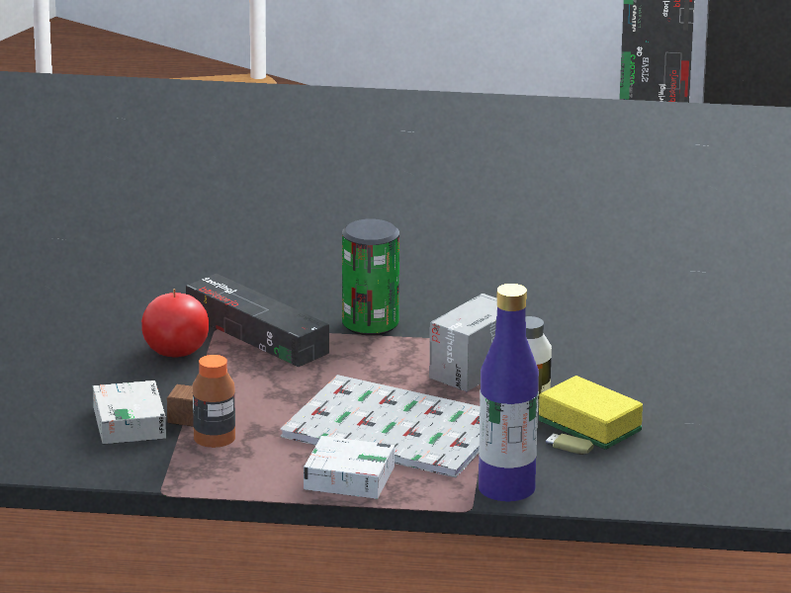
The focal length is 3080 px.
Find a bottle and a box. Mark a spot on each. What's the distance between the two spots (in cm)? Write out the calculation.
Bottle: pixel (508, 404), depth ≈ 317.5 cm
Box: pixel (261, 320), depth ≈ 351.7 cm
Difference across the image ≈ 28.2 cm
Depth difference = 351.7 − 317.5 = 34.2 cm
Straight-line distance = √(difference across the image² + depth difference²) = √(28.2² + 34.2²) = 44.3 cm
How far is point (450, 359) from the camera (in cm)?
344.2
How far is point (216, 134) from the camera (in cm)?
410.7
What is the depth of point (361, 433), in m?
3.33
